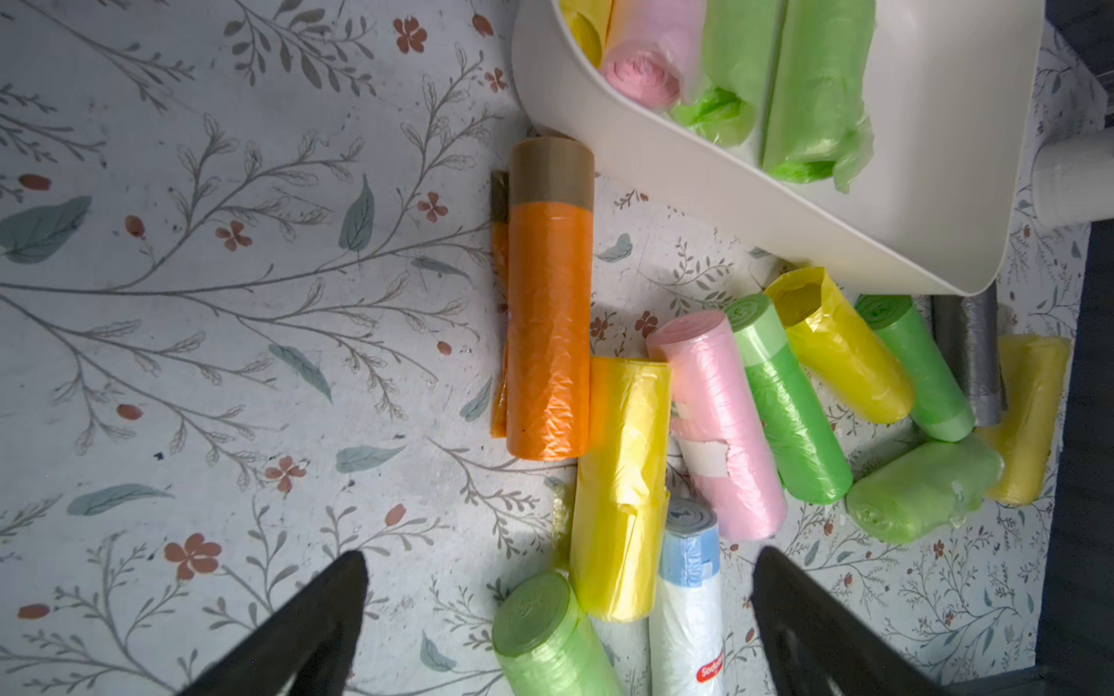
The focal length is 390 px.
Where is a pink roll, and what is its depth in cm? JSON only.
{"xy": [717, 424], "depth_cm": 22.3}
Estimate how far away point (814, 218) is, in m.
0.210
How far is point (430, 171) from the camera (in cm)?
20.1
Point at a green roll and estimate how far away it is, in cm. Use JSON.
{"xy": [814, 470], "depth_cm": 26.5}
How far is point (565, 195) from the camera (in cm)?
18.8
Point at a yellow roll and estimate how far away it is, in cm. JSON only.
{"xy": [621, 508], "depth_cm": 19.9}
